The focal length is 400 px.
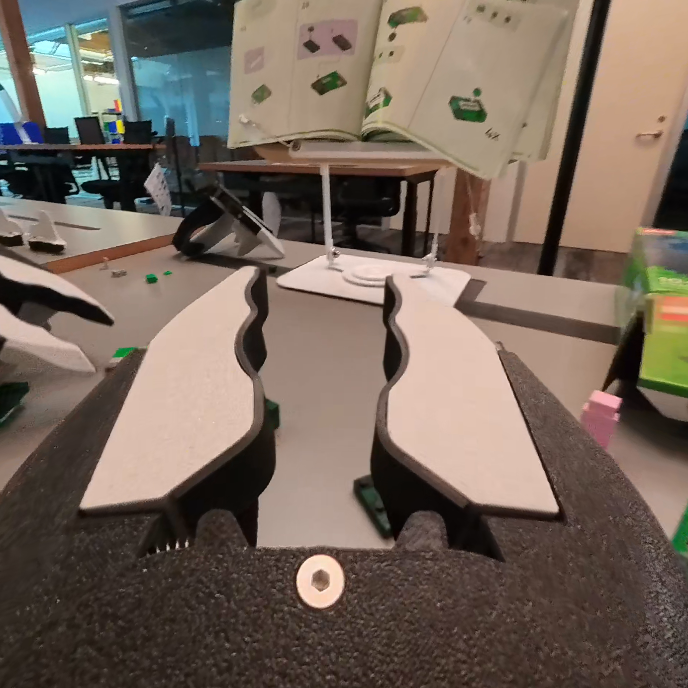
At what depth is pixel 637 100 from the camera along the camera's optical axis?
9.440 ft

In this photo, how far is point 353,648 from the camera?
0.157 ft

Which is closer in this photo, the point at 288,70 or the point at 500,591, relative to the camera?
the point at 500,591

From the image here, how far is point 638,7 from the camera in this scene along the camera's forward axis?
2652 millimetres

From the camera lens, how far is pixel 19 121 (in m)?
2.784

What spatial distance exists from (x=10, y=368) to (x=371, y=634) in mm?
301

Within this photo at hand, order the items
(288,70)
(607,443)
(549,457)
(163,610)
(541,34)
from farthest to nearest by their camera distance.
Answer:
(288,70) → (541,34) → (607,443) → (549,457) → (163,610)

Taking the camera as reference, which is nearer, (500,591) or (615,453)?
(500,591)

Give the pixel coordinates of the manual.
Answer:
[390, 60]

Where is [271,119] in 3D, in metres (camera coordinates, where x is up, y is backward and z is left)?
(0.269, -0.447, 0.087)

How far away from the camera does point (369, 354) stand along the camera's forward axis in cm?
35.3

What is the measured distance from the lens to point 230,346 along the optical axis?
91mm

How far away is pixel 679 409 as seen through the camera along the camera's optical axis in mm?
253

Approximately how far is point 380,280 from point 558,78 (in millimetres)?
276

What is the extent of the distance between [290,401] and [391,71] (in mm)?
335

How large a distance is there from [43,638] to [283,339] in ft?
1.098

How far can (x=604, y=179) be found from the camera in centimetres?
317.2

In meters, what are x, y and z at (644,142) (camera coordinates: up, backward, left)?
(1.536, -2.973, -2.237)
